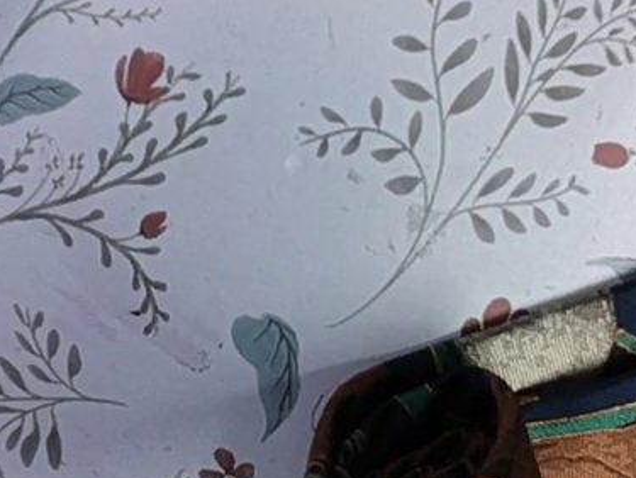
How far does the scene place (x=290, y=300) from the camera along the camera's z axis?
0.391 ft

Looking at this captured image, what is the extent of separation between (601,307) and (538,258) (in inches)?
0.74

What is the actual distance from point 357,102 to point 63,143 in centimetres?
6.2

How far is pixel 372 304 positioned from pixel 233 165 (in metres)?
0.040

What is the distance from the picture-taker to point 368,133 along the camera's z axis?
0.115 m

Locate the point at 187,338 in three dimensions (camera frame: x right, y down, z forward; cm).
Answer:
(-2.8, 2.1, 12.0)

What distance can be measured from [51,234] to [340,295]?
0.209 ft

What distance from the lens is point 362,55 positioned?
11.3 centimetres

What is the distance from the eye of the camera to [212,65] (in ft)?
0.371

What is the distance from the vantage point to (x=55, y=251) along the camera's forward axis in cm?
11.7

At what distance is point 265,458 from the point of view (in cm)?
12.3

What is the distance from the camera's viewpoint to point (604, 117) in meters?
0.115

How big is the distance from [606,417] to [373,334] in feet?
0.185

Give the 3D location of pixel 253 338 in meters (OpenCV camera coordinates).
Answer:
(-0.014, 0.021, 0.120)

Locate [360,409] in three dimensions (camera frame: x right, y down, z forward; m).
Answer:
(0.008, 0.034, 0.112)

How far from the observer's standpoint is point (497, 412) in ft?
0.332

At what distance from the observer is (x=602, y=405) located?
114 millimetres

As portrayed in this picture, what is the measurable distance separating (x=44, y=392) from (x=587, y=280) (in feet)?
0.414
